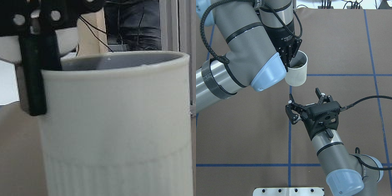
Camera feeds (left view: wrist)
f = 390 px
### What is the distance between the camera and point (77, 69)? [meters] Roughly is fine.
Around 0.24 meters.

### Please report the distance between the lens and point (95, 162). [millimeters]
Around 187 millimeters.

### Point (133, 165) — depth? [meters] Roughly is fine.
Around 0.19 meters.

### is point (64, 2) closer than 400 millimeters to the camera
Yes.

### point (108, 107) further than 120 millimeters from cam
Yes.

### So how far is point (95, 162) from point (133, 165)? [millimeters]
Around 18 millimeters.

